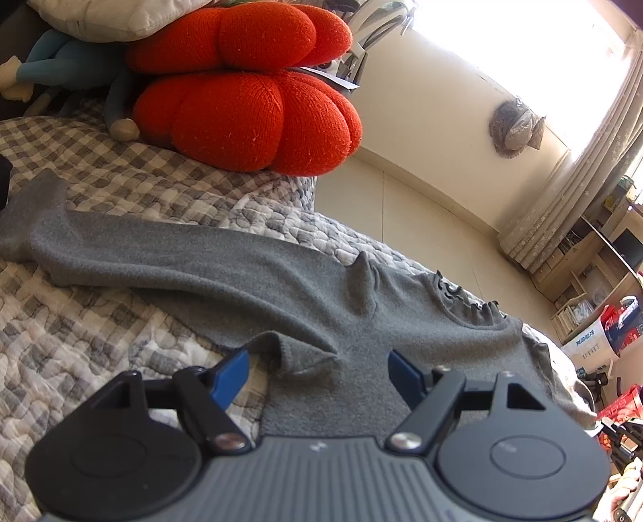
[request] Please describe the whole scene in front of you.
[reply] You are looking over a bed with a checked quilt, where a grey long-sleeved garment is spread out in front of your gripper. Plump red-orange cushions and a soft blue-grey item sit at the far side of the bed. Beyond it are a pale tiled floor, a bright window with a patterned curtain, and a cluttered shelving unit on the right.
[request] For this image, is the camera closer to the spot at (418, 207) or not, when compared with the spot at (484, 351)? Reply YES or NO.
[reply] NO
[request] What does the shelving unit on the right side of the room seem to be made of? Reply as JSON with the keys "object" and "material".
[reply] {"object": "shelving unit", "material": "wood or wood-effect board"}
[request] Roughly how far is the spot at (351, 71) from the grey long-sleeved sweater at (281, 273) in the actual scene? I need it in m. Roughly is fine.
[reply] 1.15 metres
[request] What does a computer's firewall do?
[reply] Filters network traffic to block unwanted connections
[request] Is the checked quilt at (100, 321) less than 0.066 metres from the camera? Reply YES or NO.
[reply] NO
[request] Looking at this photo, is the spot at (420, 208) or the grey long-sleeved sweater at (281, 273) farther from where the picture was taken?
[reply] The spot at (420, 208)
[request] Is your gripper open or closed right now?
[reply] Open, with the fingers apart
